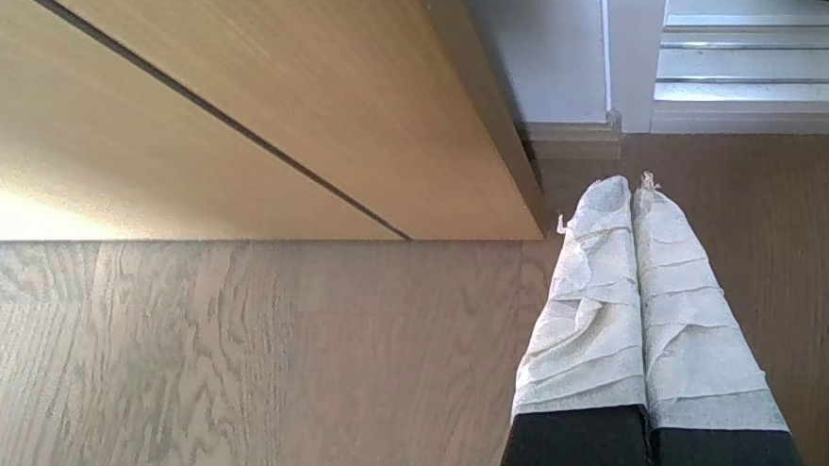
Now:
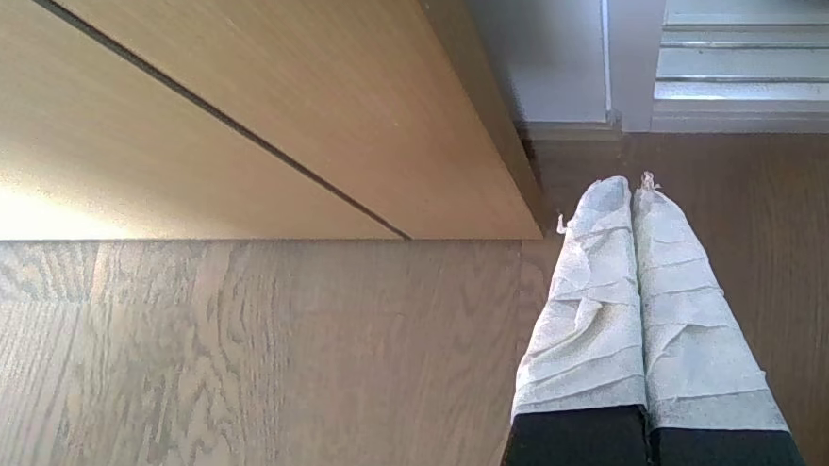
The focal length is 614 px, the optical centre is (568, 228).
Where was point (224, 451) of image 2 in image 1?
[225, 452]
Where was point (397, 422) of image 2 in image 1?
[397, 422]
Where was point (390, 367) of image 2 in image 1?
[391, 368]
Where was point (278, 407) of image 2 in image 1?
[279, 408]
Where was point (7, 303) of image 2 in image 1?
[7, 304]
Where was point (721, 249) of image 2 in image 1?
[721, 250]
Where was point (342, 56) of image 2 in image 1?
[343, 56]
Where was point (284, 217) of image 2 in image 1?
[285, 218]
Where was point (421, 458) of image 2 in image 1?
[421, 459]
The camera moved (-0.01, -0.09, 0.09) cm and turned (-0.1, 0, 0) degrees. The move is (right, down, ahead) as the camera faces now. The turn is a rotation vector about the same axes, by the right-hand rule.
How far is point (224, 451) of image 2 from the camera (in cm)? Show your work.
Same point in image 1: (225, 452)
Lens distortion: small
Corrected for the turn = (225, 452) rotated by (0.1, 0, 0) degrees = (225, 451)
Disparity in x = 225 - 224 = 1 px, too small to triangulate
Estimated depth ≈ 67.9 cm
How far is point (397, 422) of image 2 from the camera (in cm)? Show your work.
Same point in image 1: (397, 422)
Lens distortion: small
Corrected for the turn = (397, 422) rotated by (0.1, 0, 0) degrees = (397, 421)
Disparity in y = 421 - 422 = -1 px, too small to triangulate
Estimated depth ≈ 67.4 cm
